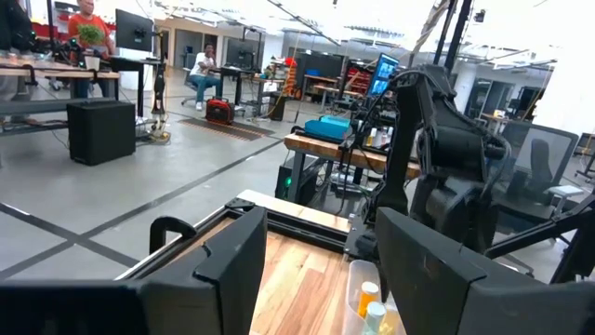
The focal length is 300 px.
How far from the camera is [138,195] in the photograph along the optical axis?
99.11 inches

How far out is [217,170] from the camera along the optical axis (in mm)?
3350

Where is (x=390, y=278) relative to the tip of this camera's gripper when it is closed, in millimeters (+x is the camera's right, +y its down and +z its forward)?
(18, 15, -16)

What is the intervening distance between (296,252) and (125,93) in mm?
4523

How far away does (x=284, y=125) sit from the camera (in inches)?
226.17

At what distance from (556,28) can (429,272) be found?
211.89 inches

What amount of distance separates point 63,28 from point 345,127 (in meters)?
3.654

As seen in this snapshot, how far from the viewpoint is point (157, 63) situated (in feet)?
13.048

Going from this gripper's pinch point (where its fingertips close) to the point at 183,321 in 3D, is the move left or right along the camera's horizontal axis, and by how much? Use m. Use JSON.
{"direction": "left", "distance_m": 0.027}

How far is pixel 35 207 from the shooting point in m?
2.103

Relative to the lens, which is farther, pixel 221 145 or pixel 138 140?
pixel 221 145

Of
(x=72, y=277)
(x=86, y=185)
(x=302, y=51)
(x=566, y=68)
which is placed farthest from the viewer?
(x=302, y=51)

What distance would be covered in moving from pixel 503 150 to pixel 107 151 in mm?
3457

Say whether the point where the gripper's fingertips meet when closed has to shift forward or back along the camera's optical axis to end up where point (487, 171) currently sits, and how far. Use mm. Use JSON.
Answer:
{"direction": "forward", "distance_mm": 285}

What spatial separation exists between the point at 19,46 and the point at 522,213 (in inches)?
191.63

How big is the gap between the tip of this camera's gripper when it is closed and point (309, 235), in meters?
0.623

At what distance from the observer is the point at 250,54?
5.335 m

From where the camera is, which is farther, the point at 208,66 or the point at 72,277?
the point at 208,66

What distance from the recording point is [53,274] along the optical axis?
1551mm

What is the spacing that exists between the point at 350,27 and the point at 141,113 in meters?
3.459

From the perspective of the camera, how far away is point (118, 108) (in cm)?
306.8

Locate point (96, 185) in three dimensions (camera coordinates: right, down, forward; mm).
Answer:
(-1750, 136, 2571)

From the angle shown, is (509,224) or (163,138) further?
(163,138)

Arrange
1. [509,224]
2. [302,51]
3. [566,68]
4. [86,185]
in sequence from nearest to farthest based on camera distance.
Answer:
1. [509,224]
2. [86,185]
3. [566,68]
4. [302,51]

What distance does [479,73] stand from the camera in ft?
14.748

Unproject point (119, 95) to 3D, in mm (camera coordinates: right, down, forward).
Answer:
(-2439, -1009, 4049)

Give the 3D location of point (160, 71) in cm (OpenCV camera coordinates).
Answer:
(-188.1, -133.4, 405.1)
